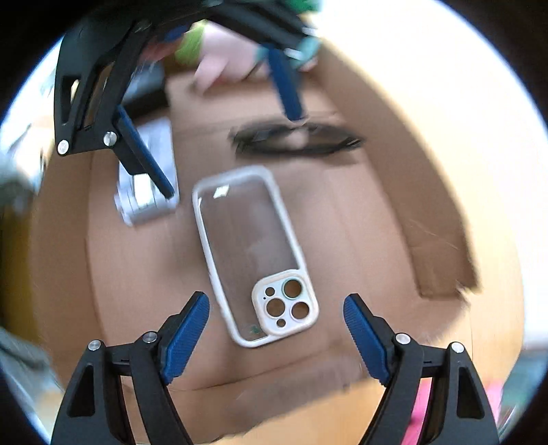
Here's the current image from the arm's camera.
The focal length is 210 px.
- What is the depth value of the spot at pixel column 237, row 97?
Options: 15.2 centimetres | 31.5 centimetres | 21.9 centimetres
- 21.9 centimetres
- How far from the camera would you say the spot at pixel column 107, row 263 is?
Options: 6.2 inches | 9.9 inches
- 6.2 inches
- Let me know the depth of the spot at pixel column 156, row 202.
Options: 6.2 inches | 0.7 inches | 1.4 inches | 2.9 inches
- 6.2 inches
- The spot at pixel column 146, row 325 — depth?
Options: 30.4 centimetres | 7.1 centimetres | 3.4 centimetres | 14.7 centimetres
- 14.7 centimetres
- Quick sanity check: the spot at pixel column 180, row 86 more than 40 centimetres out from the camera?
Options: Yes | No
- No
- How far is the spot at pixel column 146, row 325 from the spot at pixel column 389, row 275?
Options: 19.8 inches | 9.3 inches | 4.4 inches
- 9.3 inches
